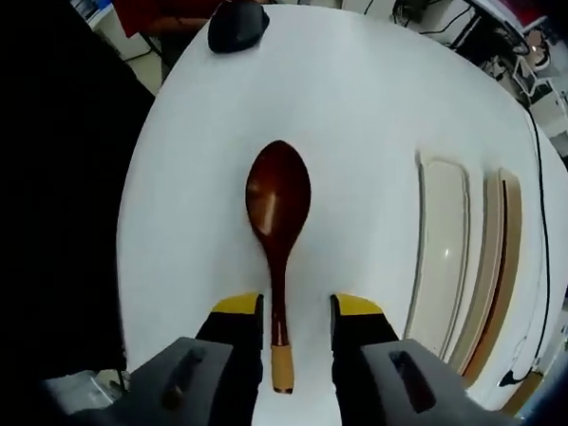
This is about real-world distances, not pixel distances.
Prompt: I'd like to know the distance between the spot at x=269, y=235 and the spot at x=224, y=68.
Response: 0.158 m.

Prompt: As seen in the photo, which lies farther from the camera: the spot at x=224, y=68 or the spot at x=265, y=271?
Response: The spot at x=224, y=68.

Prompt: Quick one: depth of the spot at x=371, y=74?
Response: 0.138 m.

